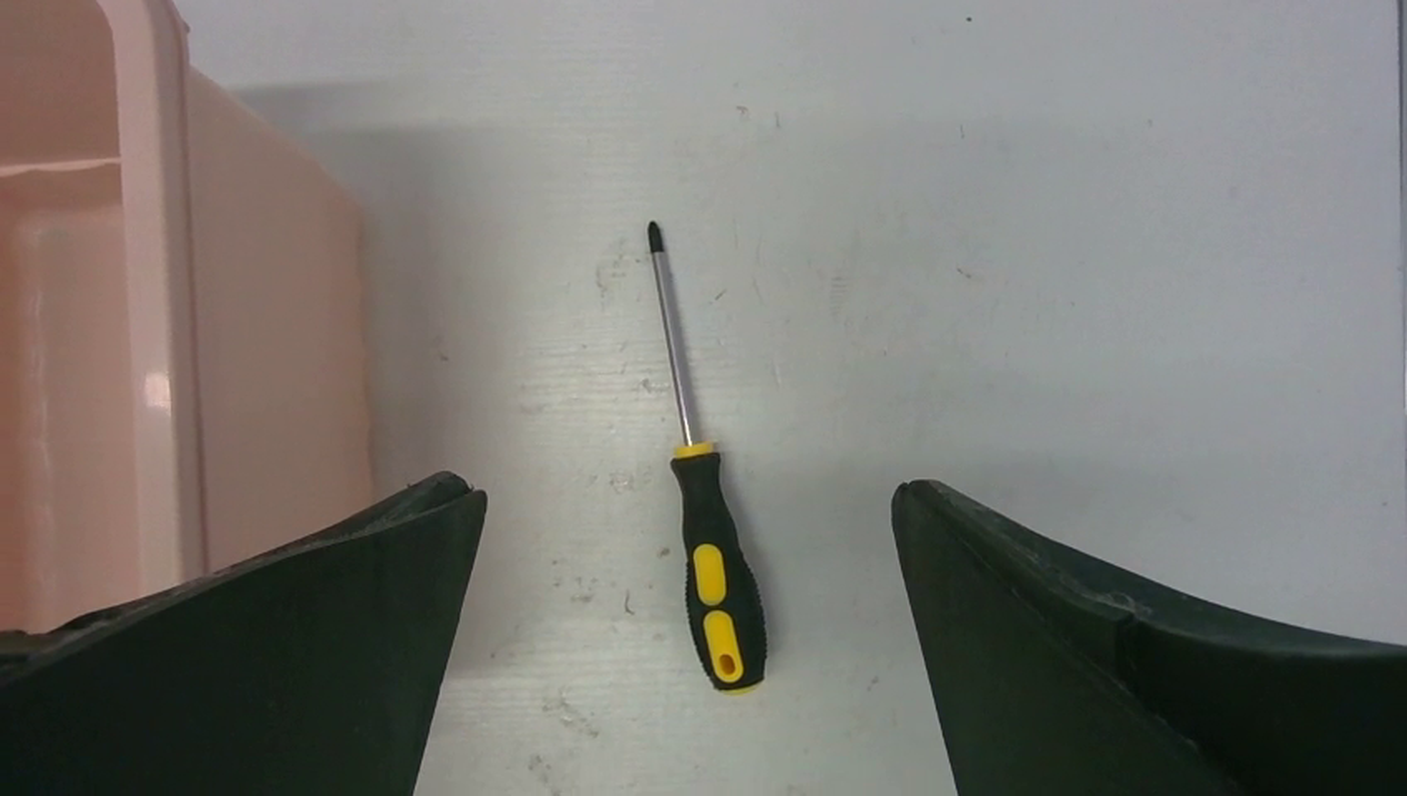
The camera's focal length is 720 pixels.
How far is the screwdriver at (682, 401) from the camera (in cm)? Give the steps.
Actual size ≈ 19.7 cm
Edge pixels: (648, 230), (741, 692)
Apparent size = √((741 − 648)² + (692 − 230)²) = 471 px
Distance = focal length × actual size / apparent size = 720 × 19.7 / 471 = 30.1 cm
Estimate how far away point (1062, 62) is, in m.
0.307
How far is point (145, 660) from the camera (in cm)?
6.1
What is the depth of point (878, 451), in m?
0.311
